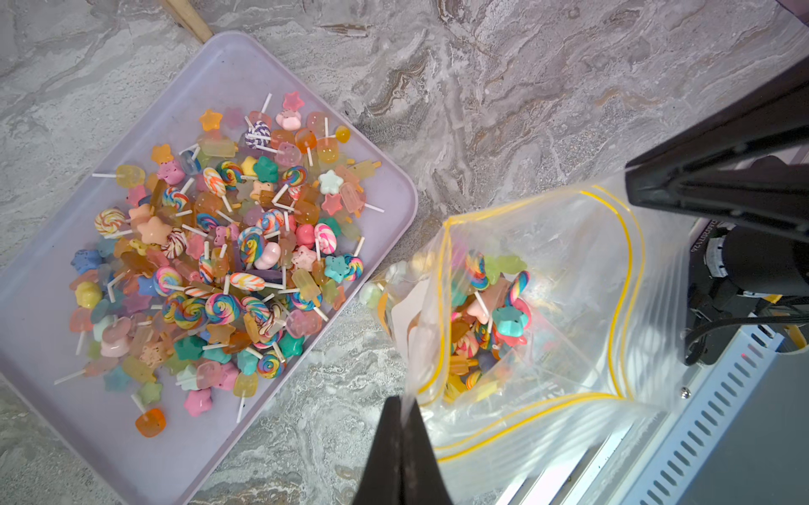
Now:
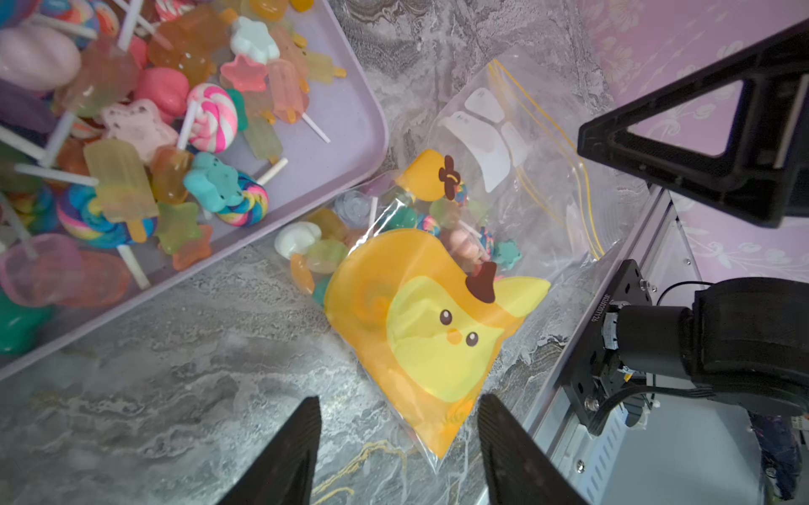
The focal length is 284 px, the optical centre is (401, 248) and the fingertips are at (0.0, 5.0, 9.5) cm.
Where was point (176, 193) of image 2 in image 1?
[324, 279]
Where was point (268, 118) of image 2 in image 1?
[347, 220]
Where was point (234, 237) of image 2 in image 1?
[353, 286]
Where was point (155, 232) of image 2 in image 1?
[322, 299]
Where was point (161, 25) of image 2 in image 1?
[294, 203]
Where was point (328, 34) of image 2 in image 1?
[364, 145]
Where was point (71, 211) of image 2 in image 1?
[295, 300]
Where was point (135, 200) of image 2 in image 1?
[312, 290]
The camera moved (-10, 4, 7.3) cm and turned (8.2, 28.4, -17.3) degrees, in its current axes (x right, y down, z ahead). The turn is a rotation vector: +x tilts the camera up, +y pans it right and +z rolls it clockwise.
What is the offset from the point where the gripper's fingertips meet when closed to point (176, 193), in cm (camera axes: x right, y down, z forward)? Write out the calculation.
Same point in image 1: (324, 279)
Lens distortion: small, but non-square pixels can throw off triangulation
Depth by eye ~ 11.5 cm
Right of the camera = (x - centre x) * depth / focal length = (176 - 401) * 11.5 / 284 = -9.1 cm
Down from the camera = (y - centre y) * depth / focal length = (193 - 248) * 11.5 / 284 = -2.2 cm
Offset = (right, down, depth) - fingertips = (-9.1, -2.2, 11.5) - (0.0, 5.0, 9.5) = (-9.1, -7.2, 2.0) cm
Would the fingertips close on that exact spot? no
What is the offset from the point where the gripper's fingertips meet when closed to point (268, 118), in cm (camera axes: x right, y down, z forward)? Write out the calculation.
Same point in image 1: (347, 220)
Lens distortion: small
With the camera's turn undone = (347, 220) rotated by (-8.2, -28.4, 17.3) degrees = (182, 216)
Disparity in y = 216 - 118 = 98 px
Pixels from centre = 216 - 248 = -32 px
Depth = (focal length * move down - pixels from centre * move ahead) / disparity = (284 * 4 - (-32) * 7.3) / 98 = (1136 - (-233.6)) / 98 = 1369.6 / 98 = 14.0 cm
Right of the camera ~ -6.6 cm
Down from the camera ~ -6.0 cm
Offset = (right, down, depth) - fingertips = (-6.6, -6.0, 14.0) - (0.0, 5.0, 9.5) = (-6.6, -11.0, 4.5) cm
Would the fingertips close on that exact spot? no
